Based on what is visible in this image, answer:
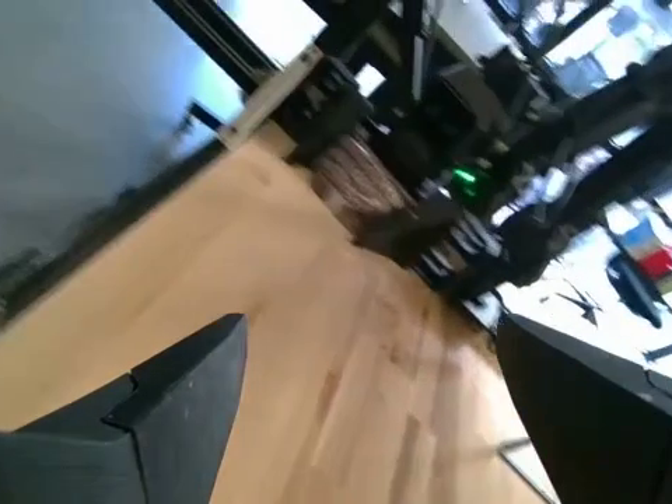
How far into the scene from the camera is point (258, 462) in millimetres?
331

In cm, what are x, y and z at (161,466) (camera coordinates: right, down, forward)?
(-2.5, 3.1, 6.4)

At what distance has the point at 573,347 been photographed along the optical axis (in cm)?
8.3

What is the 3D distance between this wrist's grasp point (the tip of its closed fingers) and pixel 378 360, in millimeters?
381

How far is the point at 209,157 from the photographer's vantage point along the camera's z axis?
18.17 inches

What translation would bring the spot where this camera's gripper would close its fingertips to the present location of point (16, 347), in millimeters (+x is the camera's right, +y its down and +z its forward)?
(-201, 39, 157)

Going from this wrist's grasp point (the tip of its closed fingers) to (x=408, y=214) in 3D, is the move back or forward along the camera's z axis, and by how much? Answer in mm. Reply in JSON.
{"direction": "forward", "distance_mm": 177}

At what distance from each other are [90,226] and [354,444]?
0.929 ft

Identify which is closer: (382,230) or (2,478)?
(2,478)

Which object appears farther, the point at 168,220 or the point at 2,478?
the point at 168,220

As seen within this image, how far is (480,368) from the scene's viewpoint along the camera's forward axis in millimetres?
603

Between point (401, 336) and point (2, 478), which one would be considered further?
point (401, 336)

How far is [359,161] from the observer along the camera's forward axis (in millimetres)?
277

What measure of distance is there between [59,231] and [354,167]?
0.225 meters

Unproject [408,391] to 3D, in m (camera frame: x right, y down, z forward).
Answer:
(0.077, 0.149, 0.482)

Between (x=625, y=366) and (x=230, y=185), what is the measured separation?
1.397 feet

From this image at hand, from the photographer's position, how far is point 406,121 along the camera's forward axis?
320 millimetres

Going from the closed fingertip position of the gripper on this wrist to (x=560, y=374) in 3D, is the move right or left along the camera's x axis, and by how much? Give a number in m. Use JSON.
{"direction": "right", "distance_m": 0.030}

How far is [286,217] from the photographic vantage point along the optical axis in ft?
1.623

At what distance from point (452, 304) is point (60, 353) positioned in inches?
19.33

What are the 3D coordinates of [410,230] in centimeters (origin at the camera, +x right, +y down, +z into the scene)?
(4.8, -1.4, 29.2)

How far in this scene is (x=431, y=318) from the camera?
0.584m

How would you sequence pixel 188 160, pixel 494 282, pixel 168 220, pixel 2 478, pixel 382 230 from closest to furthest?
pixel 2 478 < pixel 382 230 < pixel 168 220 < pixel 188 160 < pixel 494 282

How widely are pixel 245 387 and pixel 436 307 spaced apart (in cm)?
32.5

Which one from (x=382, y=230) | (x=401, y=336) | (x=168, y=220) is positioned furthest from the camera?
(x=401, y=336)

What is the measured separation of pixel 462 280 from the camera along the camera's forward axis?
0.629 meters

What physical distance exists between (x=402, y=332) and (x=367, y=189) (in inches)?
11.64
